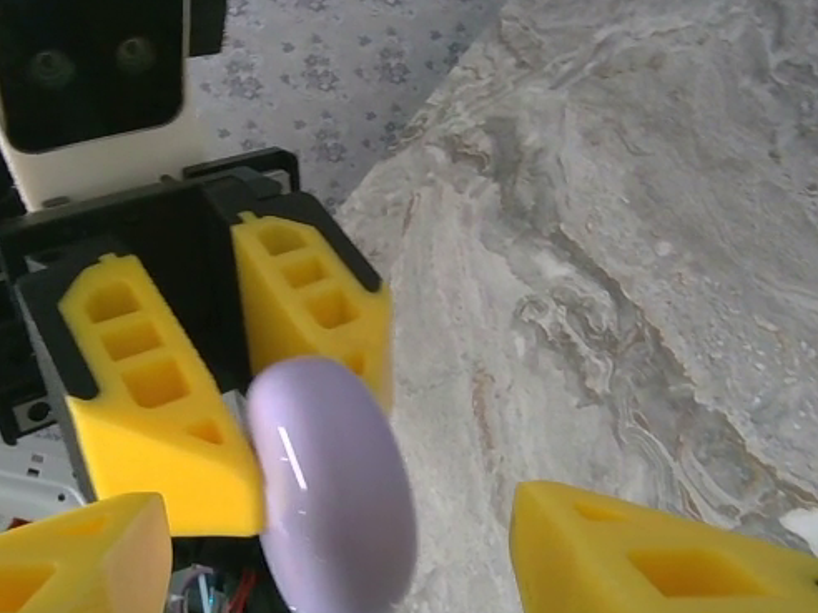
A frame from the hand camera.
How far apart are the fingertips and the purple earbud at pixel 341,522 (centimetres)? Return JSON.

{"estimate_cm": 0.6}

